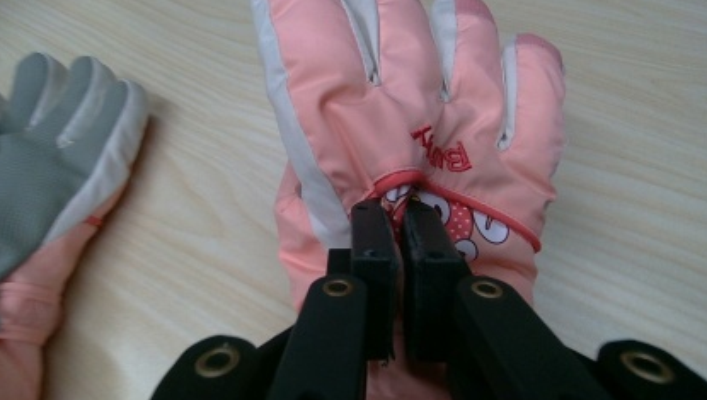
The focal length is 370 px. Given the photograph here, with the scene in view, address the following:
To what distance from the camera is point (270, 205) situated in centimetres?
19.4

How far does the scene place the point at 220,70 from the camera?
245 millimetres

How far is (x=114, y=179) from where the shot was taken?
0.192 metres

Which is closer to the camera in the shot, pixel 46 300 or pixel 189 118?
pixel 46 300

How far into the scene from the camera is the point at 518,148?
11.5cm

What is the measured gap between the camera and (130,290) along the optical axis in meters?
0.181

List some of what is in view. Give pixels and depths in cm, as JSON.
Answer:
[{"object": "pink glove", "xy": [402, 125], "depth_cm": 10.2}]

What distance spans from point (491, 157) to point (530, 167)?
13 mm

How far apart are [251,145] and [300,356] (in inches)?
6.97

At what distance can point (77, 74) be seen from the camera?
0.217m

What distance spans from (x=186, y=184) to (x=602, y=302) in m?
0.210

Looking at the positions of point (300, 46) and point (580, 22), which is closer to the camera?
point (300, 46)

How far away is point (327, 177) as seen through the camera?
0.104 m

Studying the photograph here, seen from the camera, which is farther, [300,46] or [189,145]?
[189,145]

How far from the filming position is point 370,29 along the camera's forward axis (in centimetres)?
11.2

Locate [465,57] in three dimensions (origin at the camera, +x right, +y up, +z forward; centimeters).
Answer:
(3.6, 4.6, 12.0)

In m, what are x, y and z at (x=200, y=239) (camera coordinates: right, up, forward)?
(-0.079, -0.020, 0.190)

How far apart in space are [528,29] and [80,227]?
27.5cm
